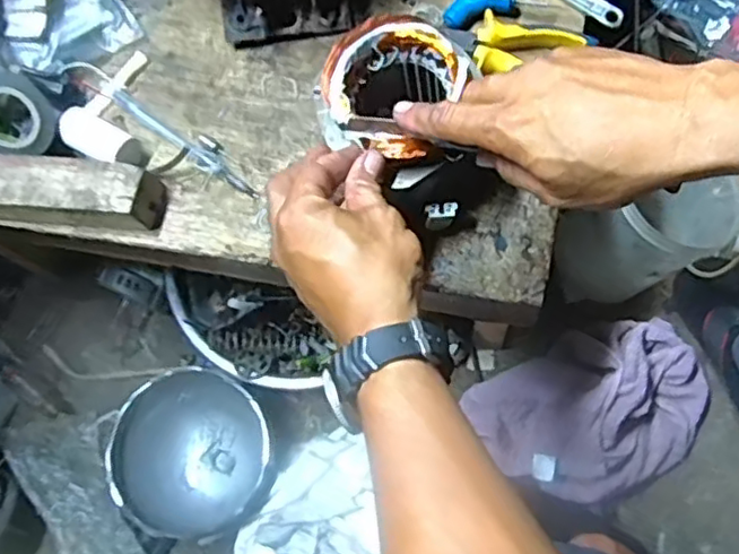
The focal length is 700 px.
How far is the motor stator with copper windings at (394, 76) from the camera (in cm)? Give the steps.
Edges: (320, 77), (471, 77)
Actual size ≈ 10.0 cm
Apparent size = 471 − 320 = 151 px
Distance = focal length × actual size / apparent size = 700 × 10.0 / 151 = 46.4 cm
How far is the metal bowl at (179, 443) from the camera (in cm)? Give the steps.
Edges: (188, 367), (188, 540)
Actual size ≈ 19.1 cm
Apparent size = 540 − 367 = 173 px
Distance = focal length × actual size / apparent size = 700 × 19.1 / 173 = 77.3 cm
